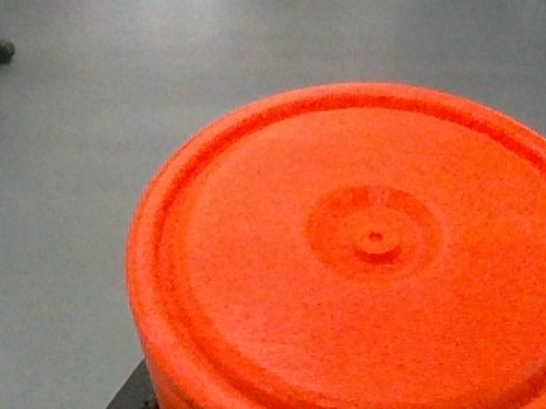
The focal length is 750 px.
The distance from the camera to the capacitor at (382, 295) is 6.4 centimeters.
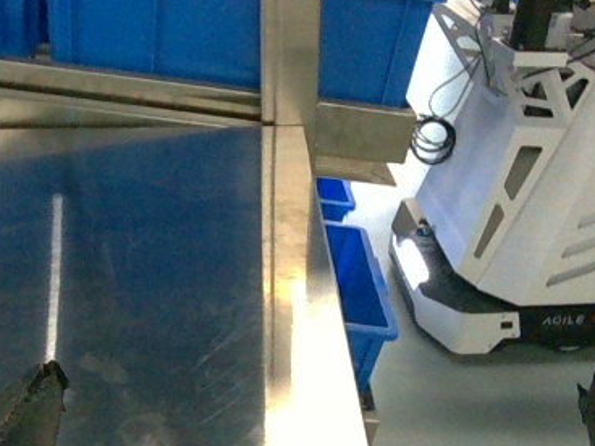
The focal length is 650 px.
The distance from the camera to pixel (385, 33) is 80.2 centimeters.
